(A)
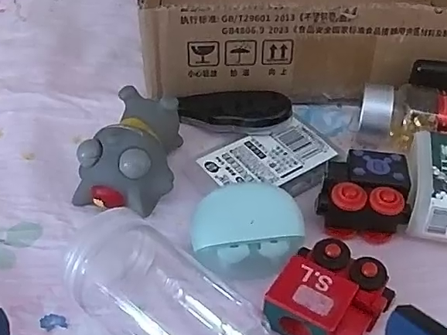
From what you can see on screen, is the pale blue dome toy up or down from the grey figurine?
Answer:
down
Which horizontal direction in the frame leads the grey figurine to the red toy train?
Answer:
right
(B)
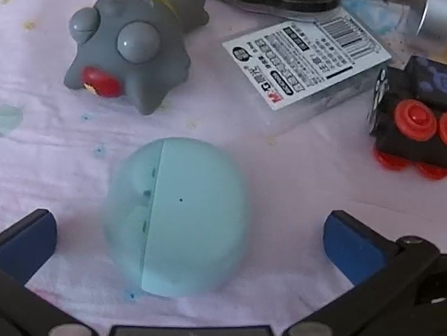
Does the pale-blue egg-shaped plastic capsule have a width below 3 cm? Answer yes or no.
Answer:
no
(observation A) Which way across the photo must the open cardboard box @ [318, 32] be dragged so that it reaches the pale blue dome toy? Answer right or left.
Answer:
left
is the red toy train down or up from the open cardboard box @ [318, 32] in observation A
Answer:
down
